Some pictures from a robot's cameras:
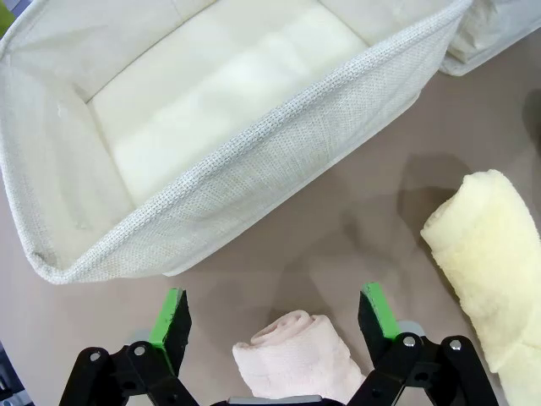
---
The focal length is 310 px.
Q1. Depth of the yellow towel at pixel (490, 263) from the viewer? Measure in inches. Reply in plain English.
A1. Depth: 6.2 in.

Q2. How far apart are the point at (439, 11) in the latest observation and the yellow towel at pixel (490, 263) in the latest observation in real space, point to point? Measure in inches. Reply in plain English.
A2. 5.9 in or so.

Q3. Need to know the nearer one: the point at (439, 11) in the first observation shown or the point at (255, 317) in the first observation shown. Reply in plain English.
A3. I'd say the point at (439, 11) in the first observation shown.

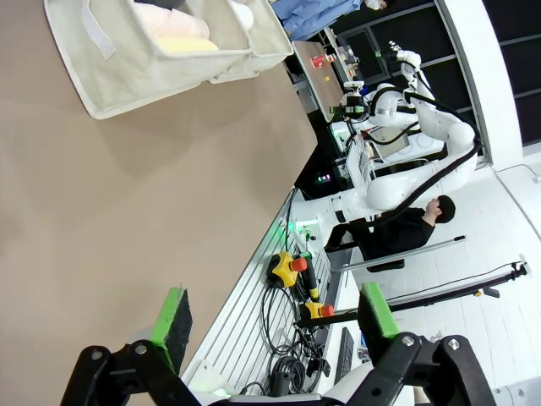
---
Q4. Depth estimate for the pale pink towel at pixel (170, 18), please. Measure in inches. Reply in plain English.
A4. Approximately 15.6 in.

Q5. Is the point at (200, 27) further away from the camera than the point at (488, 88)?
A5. No

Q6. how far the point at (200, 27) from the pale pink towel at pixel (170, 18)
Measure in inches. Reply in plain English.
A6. Roughly 3.4 in in a straight line.

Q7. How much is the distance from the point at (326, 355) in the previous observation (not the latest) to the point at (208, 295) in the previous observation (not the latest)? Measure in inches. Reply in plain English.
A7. Approximately 4.2 in.

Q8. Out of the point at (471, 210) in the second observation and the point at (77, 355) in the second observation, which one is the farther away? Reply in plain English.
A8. The point at (471, 210) in the second observation is deeper.

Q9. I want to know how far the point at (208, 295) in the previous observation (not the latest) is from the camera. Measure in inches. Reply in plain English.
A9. About 9.6 in from the camera.

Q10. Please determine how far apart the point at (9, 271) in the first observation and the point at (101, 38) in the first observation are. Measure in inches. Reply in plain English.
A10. Somewhere around 11.7 in.

